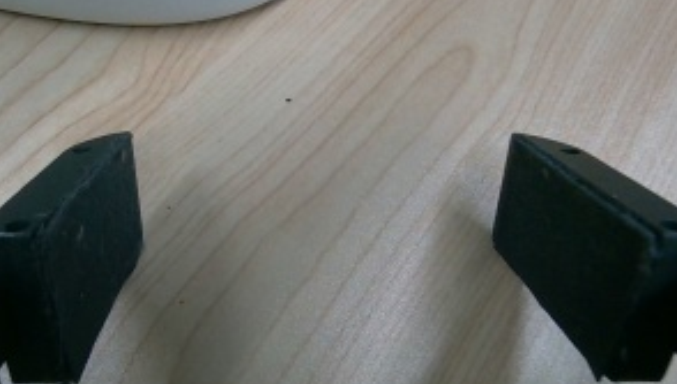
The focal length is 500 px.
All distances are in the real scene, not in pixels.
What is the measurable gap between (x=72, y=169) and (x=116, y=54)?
0.178 ft

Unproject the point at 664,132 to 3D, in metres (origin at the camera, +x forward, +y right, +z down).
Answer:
(0.126, 0.076, -0.014)

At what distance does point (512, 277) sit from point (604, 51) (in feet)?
0.223

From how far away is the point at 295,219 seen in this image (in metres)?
0.107

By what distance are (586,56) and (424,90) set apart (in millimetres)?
44

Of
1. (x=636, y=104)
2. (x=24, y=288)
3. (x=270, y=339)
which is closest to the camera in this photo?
(x=24, y=288)

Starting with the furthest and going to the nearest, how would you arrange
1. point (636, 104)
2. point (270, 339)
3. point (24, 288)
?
1. point (636, 104)
2. point (270, 339)
3. point (24, 288)

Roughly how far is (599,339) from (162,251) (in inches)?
3.08

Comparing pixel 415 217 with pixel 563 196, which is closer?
pixel 563 196

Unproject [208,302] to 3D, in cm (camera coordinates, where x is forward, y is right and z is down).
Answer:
(9.8, -2.6, 2.2)

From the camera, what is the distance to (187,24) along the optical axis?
12.4 cm

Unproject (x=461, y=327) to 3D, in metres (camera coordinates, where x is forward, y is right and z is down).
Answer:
(0.102, 0.024, 0.027)

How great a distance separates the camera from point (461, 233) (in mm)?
110

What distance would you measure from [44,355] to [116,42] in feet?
0.271

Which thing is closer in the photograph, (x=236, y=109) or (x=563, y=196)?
(x=563, y=196)

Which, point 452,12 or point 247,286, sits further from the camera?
point 452,12

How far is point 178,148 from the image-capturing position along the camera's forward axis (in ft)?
0.362

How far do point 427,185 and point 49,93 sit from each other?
0.299ft

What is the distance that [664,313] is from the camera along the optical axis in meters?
0.070

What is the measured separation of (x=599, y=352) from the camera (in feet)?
0.249

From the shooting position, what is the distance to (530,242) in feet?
0.294

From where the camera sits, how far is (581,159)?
85mm

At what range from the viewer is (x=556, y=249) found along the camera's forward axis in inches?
3.30
